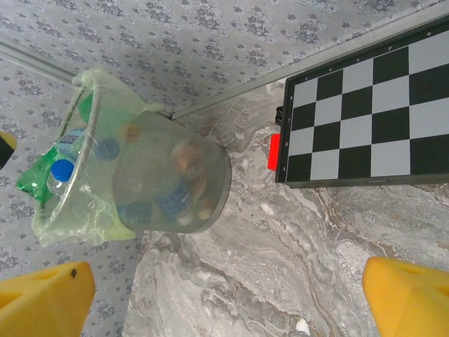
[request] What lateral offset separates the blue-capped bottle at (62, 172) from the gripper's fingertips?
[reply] Should be 24.8 centimeters to the left.
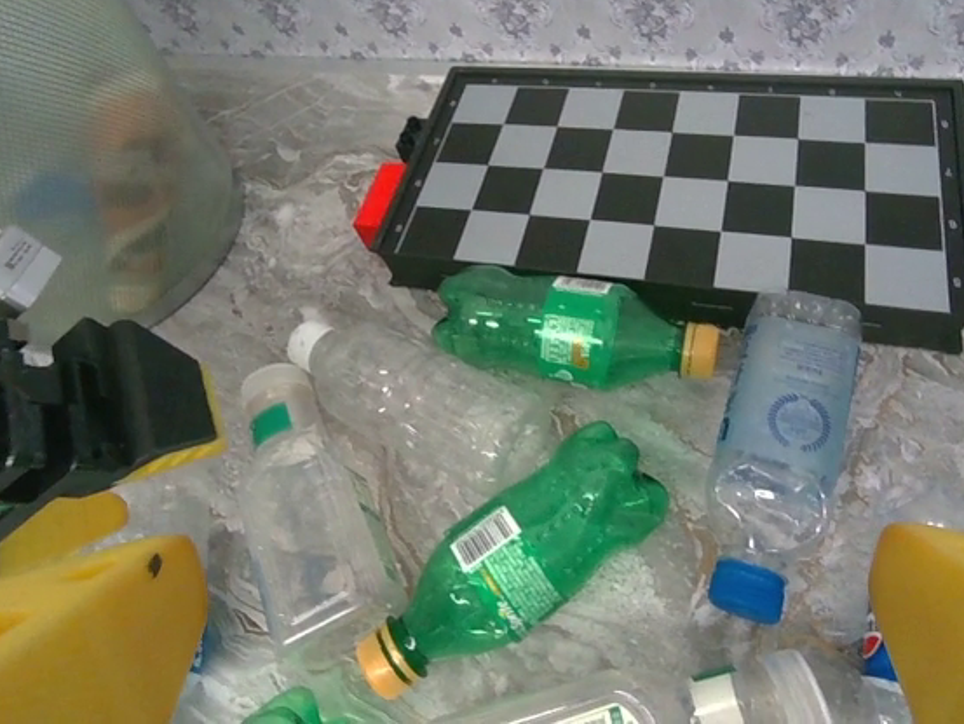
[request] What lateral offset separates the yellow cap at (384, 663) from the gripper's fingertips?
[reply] Should be 6.7 centimeters to the left.
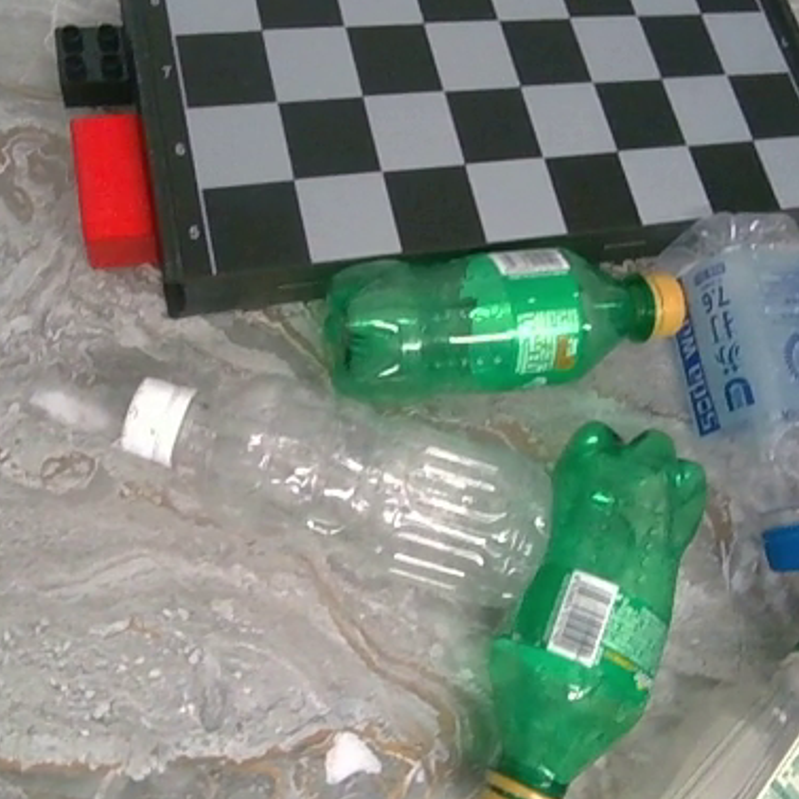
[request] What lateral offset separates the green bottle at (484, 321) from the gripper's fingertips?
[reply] Should be 3.9 centimeters to the right.
